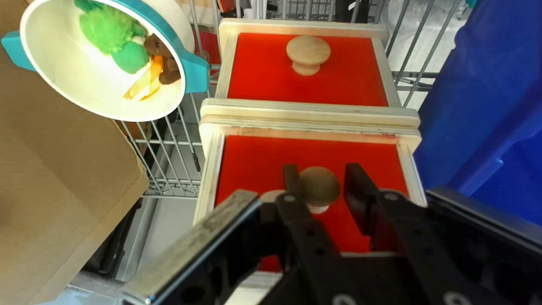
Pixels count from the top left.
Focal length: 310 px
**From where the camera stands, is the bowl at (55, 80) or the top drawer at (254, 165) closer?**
top drawer

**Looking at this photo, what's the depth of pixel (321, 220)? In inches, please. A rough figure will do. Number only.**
4

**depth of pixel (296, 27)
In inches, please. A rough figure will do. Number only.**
10

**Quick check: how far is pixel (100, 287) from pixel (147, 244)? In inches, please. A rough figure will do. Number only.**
9

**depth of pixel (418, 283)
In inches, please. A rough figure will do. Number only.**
3

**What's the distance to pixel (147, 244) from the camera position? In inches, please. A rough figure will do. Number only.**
41

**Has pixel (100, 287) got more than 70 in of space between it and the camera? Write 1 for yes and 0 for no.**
0

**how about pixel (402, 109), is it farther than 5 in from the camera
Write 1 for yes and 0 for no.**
1

